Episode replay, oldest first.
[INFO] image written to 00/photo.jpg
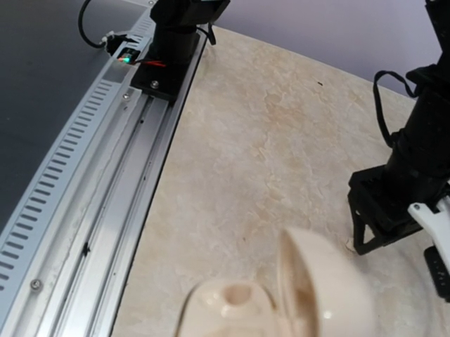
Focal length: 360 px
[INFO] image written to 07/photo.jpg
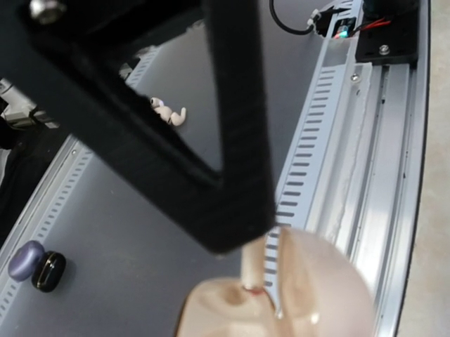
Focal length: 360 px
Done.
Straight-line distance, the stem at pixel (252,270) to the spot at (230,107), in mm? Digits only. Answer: 43
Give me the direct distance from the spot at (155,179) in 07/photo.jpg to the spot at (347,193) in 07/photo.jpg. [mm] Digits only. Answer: 259
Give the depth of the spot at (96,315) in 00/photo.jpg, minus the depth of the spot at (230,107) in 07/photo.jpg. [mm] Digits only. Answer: 222
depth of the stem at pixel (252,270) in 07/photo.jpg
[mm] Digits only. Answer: 89
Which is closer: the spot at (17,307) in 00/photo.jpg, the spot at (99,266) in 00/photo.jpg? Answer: spot at (17,307) in 00/photo.jpg
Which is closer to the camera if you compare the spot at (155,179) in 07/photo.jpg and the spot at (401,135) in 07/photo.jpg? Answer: spot at (155,179) in 07/photo.jpg
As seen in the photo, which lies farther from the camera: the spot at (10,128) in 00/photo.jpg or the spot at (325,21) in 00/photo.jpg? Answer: spot at (325,21) in 00/photo.jpg
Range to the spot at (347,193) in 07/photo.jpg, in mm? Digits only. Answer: 300
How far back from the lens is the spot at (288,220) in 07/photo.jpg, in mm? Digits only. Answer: 314
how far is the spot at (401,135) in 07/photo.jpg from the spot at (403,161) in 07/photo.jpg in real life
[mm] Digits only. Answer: 28
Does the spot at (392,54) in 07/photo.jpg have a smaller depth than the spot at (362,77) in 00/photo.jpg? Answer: Yes.
